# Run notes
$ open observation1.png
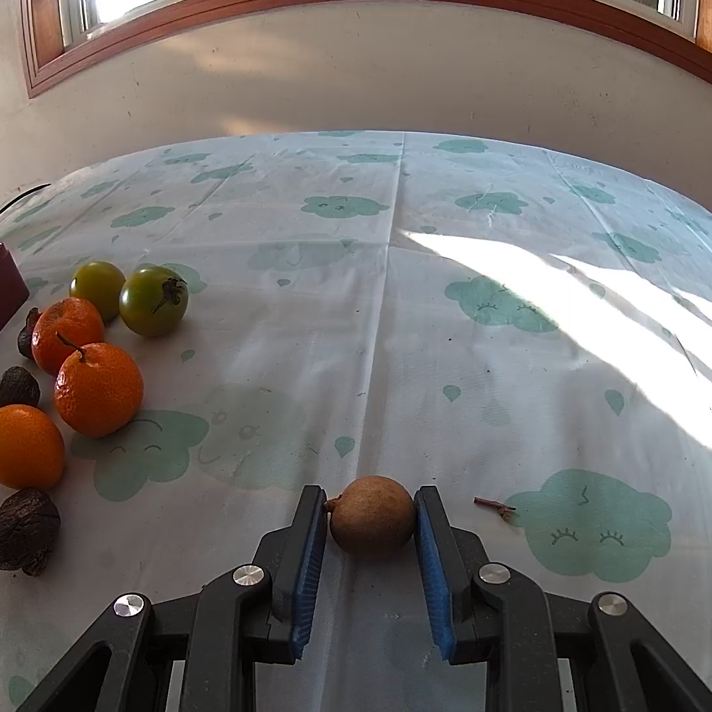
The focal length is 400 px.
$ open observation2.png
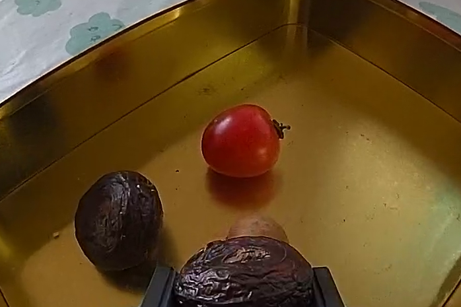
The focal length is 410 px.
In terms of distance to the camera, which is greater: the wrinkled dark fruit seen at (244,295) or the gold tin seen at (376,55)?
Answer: the gold tin
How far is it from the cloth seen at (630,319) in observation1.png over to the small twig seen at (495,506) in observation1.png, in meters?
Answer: approximately 0.151 m
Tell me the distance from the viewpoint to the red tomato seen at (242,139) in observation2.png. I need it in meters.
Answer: approximately 0.168 m
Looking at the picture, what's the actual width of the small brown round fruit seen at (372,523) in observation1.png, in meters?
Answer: approximately 0.025 m
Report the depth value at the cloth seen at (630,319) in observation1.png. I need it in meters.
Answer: approximately 0.192 m
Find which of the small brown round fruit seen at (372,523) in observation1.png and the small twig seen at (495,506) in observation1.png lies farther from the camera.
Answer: the small twig
